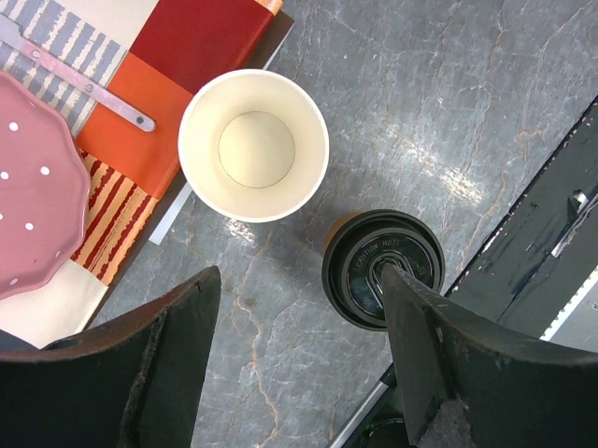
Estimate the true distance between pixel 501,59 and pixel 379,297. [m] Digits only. 0.256
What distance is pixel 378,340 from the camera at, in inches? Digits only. 14.7
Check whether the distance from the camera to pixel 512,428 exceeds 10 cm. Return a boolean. False
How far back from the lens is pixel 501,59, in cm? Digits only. 33.6
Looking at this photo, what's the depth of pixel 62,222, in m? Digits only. 0.313
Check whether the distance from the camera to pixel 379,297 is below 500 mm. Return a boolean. True
